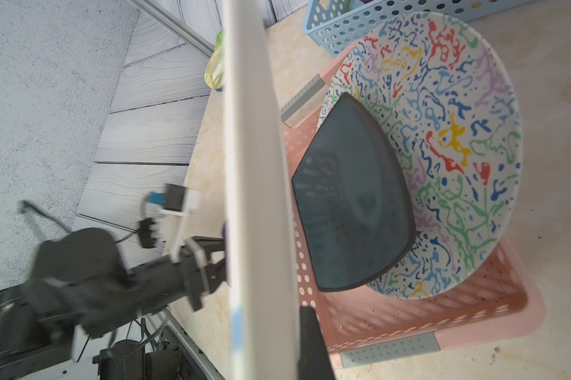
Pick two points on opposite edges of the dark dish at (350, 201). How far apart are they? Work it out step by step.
Physical size ≈ 18.1 cm
Edge pixels: (330, 110), (373, 280)
Size in the image = √((373 - 330)² + (280 - 110)²) = 175 px
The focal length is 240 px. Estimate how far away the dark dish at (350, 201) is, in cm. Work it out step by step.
Distance from the camera = focal length · physical size / size in the image = 240 · 18.1 / 175 = 24.8 cm
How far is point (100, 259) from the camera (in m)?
0.232
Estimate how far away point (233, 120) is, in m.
0.062
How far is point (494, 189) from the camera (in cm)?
15.6
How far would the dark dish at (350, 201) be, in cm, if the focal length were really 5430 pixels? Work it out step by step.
Distance from the camera = focal length · physical size / size in the image = 5430 · 18.1 / 175 = 561.6 cm
